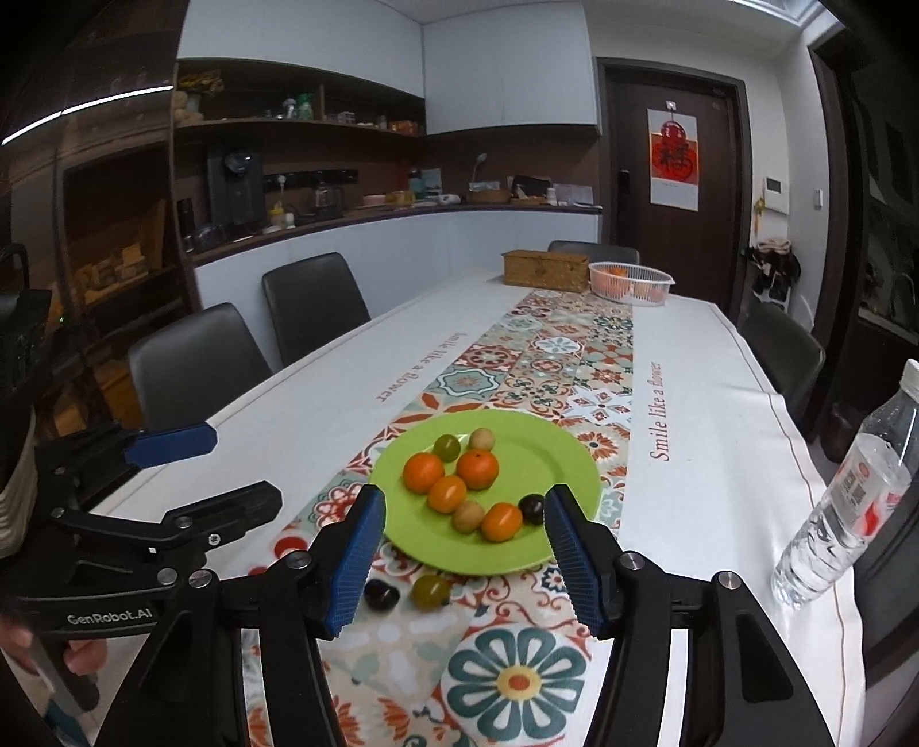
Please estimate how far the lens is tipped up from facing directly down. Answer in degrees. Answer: about 63°
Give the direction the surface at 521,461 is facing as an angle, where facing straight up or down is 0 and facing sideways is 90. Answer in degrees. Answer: about 5°
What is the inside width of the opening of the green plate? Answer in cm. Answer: about 19 cm
